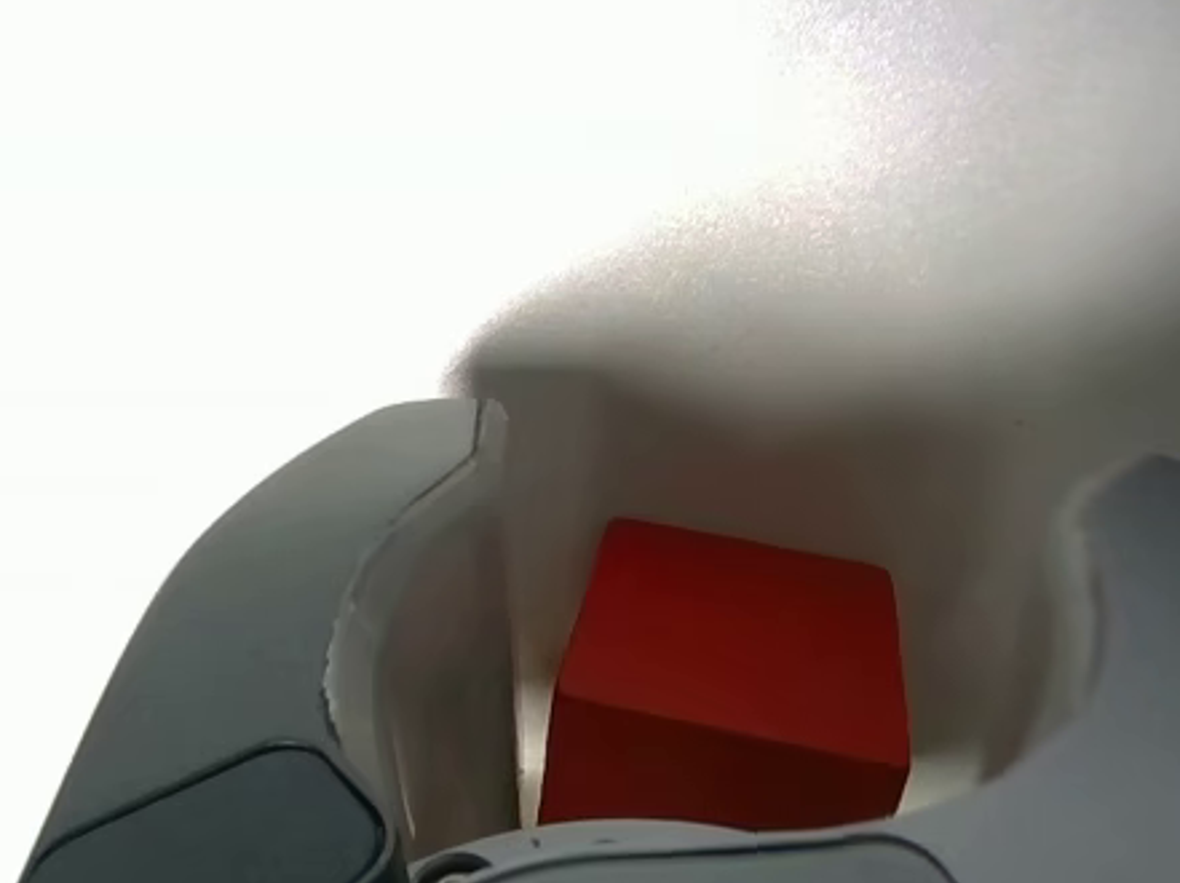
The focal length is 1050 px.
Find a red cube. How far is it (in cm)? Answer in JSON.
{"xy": [729, 691], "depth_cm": 12.3}
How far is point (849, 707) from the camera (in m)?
0.121
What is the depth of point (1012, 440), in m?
0.132
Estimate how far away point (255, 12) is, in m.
0.129
